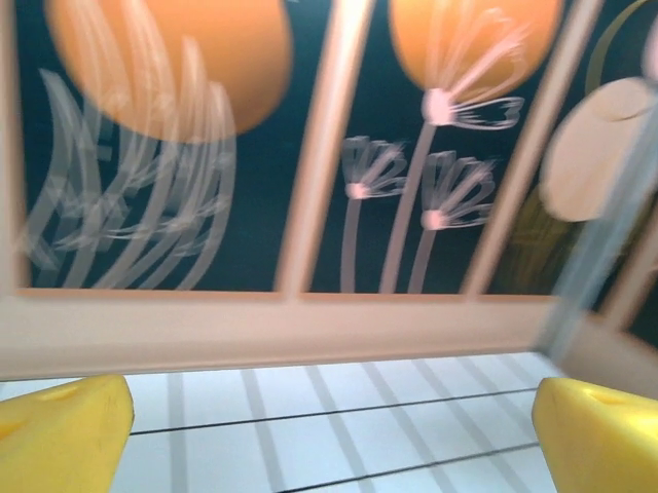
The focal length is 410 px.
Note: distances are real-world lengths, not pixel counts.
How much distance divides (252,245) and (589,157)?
1.983ft

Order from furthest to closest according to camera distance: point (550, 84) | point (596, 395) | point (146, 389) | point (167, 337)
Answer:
point (550, 84), point (167, 337), point (146, 389), point (596, 395)

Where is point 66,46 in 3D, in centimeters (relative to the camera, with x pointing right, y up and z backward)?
(-25.4, 19.7, -39.2)

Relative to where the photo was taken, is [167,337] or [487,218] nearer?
[167,337]

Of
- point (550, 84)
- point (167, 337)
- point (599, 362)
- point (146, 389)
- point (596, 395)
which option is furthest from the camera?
point (599, 362)

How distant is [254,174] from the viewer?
1.678 ft

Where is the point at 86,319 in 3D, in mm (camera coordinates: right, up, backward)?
(-304, -90, -511)

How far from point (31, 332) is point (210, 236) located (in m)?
0.244

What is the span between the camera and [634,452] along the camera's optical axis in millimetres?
65

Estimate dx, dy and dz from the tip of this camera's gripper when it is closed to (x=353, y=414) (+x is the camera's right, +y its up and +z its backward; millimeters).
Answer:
(35, -194, -466)

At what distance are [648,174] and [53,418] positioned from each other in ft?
3.012

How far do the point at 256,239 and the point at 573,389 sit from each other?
1.613 feet

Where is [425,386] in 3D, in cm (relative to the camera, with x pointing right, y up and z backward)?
(15.7, -22.1, -65.0)

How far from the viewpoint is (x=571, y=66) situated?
24.06 inches

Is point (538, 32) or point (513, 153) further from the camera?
point (513, 153)

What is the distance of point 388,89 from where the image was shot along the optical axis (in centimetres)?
52.6

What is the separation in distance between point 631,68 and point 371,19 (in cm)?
47.5

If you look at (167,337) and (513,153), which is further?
(513,153)

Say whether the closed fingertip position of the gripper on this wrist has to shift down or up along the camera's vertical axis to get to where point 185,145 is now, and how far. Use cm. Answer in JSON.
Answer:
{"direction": "up", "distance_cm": 15.4}

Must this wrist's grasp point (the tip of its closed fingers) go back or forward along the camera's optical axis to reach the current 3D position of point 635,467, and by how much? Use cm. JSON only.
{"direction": "back", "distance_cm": 2.8}

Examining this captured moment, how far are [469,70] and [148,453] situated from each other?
24.39 inches

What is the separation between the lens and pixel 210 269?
0.544 m

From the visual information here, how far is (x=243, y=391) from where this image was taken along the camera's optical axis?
1.812ft

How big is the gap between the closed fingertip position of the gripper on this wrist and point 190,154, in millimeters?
438

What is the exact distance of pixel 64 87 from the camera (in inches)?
15.95

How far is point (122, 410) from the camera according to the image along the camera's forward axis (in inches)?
3.59

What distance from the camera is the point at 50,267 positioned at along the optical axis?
471 mm
